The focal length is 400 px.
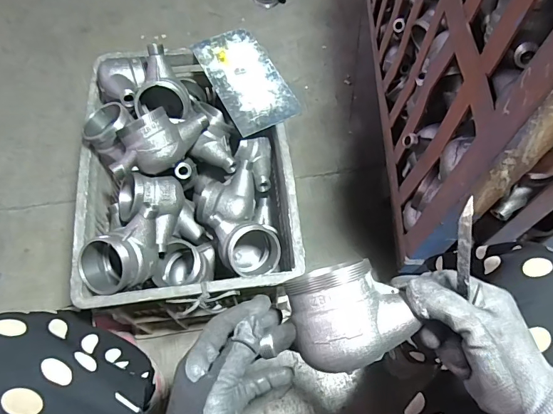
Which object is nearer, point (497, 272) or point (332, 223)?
point (497, 272)

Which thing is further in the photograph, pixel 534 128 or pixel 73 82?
pixel 73 82

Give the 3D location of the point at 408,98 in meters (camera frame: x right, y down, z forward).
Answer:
(0.279, -0.229, 0.825)

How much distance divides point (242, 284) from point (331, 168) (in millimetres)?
549

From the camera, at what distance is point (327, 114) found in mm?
1155

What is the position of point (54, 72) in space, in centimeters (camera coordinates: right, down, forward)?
(-70.8, -43.3, 131.7)

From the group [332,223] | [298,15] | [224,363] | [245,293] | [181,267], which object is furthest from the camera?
[298,15]

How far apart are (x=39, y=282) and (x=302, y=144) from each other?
0.75m

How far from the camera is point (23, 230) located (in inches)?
42.49

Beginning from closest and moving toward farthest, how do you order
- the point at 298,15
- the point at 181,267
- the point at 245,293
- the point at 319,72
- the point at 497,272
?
1. the point at 497,272
2. the point at 245,293
3. the point at 181,267
4. the point at 319,72
5. the point at 298,15

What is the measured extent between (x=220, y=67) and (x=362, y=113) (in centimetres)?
49.7

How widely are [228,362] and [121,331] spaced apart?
0.63 metres

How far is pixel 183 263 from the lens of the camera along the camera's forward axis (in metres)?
0.77

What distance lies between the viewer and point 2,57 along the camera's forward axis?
138.2 cm

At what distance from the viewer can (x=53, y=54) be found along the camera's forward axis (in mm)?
1345

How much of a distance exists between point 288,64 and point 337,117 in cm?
25.7

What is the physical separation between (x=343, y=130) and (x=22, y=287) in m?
0.91

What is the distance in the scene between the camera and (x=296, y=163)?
1.07 meters

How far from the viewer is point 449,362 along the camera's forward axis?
13.02 inches

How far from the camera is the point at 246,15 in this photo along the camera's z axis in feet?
4.58

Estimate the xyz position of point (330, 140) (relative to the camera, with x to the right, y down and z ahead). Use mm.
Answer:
(153, -187, 1110)

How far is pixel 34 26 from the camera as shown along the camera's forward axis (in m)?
1.40

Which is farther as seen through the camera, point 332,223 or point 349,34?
point 349,34
